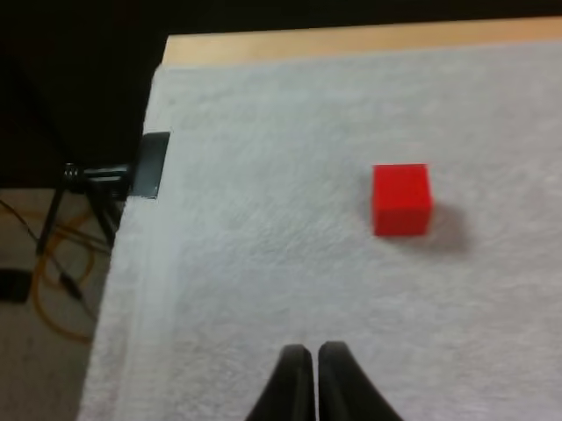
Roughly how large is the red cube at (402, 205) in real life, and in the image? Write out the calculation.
Real size ≈ 5.0 cm
Endpoints: (402, 164), (402, 235)
Apparent size = 235 - 164 = 71 px
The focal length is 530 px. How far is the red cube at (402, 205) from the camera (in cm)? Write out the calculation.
Distance = focal length · real size / apparent size = 530 · 5.0 / 71 = 37.3 cm
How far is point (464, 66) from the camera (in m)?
0.471
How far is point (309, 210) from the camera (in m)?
0.403
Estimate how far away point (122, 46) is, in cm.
71.3
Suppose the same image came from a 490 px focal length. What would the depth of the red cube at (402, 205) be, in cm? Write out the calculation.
Distance = focal length · real size / apparent size = 490 · 5.0 / 71 = 34.5 cm
